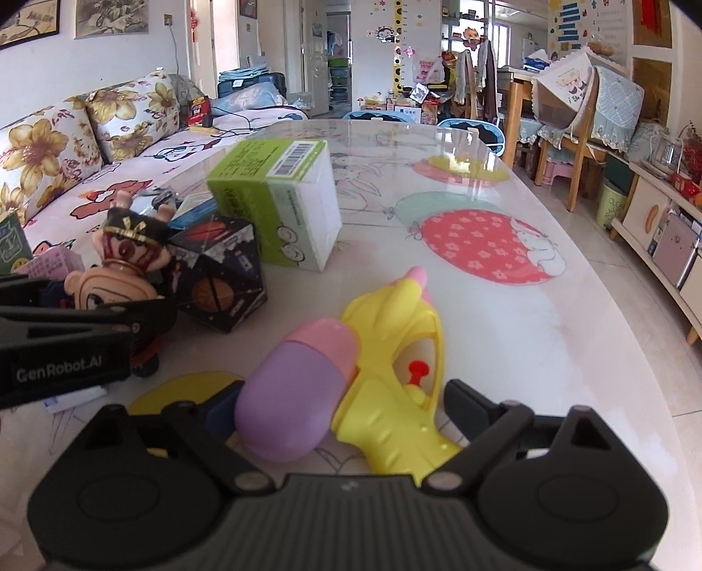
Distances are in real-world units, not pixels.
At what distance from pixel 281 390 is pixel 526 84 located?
209.3 centimetres

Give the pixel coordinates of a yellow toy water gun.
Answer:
[395, 351]

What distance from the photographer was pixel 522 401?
147 mm

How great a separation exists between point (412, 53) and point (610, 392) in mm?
4279

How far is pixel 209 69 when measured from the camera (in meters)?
2.12

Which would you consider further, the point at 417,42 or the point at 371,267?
the point at 417,42

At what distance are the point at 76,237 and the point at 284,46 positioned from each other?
3.80m

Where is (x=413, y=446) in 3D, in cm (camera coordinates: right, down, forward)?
(2.1, 4.5, 10.0)

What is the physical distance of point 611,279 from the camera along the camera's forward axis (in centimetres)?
101.1

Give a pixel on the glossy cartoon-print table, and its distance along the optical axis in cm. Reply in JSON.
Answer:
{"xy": [504, 329], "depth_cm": 18.8}

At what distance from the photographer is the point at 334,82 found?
428.5cm

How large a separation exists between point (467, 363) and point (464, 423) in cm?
6.7

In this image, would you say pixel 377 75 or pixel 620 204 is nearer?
pixel 620 204

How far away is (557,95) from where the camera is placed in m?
1.18

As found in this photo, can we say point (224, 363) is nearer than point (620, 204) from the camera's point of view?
Yes

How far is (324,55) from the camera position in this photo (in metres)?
3.73

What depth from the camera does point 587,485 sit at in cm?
4.4

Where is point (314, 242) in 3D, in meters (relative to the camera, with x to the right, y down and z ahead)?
(-0.023, -0.043, 0.214)

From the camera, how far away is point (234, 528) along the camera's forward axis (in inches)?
1.65
